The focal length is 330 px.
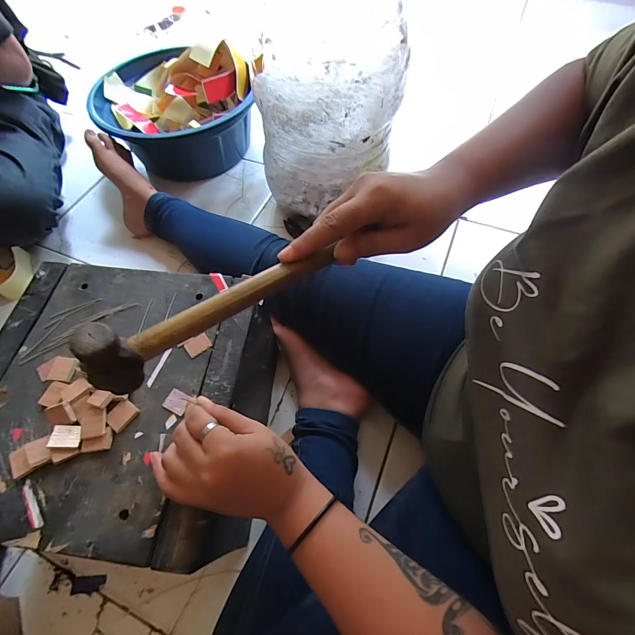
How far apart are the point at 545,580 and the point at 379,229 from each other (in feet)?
0.683

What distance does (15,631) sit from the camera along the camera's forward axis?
1.299 feet

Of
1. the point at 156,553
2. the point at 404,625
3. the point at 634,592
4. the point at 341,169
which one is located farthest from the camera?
the point at 341,169

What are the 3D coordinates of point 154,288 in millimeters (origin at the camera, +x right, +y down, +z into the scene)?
(-191, -34, 389)

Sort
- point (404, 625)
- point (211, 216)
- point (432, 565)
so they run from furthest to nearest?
point (211, 216), point (432, 565), point (404, 625)

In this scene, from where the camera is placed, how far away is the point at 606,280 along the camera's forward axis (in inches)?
6.65

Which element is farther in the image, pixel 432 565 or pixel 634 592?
pixel 432 565

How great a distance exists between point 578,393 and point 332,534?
0.188 metres

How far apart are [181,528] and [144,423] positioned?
99 mm

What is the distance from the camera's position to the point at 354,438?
17.56 inches

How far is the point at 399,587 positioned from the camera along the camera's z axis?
223 mm

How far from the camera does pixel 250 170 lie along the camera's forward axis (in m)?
0.800

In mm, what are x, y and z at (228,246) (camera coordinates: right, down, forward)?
(-157, -125, 591)

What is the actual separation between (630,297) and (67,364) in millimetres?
447

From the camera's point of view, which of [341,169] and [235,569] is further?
[341,169]

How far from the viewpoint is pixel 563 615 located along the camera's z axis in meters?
0.142

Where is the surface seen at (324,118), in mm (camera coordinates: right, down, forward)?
(10, -281, 471)

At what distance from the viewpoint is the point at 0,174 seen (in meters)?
0.531

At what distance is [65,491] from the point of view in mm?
289

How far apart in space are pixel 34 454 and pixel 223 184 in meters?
0.651

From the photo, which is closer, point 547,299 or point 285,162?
point 547,299

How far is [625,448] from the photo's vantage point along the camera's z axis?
0.138m

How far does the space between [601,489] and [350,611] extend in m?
0.177
